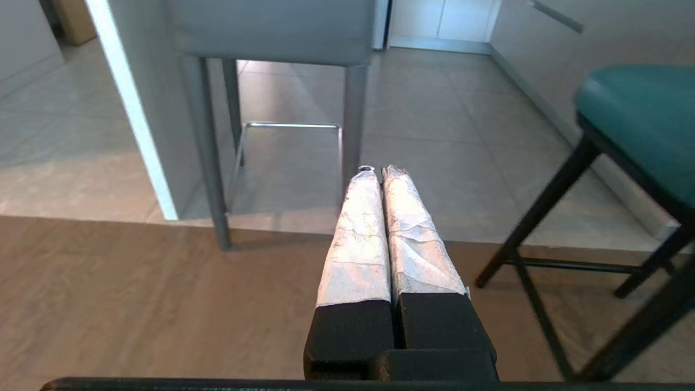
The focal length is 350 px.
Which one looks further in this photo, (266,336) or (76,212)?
(76,212)

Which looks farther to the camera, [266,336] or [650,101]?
[266,336]

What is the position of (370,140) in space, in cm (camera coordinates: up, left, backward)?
(26.6, -9.3, -154.9)

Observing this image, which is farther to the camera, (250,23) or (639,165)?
(250,23)

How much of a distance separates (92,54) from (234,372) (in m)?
2.181

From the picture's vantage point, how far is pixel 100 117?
1.527 metres

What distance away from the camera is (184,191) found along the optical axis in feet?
3.649

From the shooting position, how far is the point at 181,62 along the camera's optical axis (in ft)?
2.254

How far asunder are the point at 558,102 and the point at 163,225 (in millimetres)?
1765

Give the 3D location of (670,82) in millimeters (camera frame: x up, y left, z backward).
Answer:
(174, -475, -513)

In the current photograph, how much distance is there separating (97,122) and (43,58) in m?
0.694

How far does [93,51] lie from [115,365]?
82.51 inches

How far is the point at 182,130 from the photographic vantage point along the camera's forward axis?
1.065 meters

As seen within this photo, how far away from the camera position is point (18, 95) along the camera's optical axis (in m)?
1.615

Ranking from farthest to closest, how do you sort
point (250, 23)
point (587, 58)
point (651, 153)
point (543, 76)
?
point (543, 76)
point (587, 58)
point (250, 23)
point (651, 153)

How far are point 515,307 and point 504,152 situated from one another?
816 millimetres

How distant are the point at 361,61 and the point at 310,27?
4.57 inches

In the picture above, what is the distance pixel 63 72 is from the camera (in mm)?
1840

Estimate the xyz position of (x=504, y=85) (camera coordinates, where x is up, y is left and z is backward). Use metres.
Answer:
(0.701, -0.947, -2.123)

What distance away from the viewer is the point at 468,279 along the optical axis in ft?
3.292

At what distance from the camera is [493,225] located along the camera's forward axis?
3.890 ft

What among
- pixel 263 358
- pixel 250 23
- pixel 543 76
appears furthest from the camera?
pixel 543 76

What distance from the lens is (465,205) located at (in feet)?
4.118
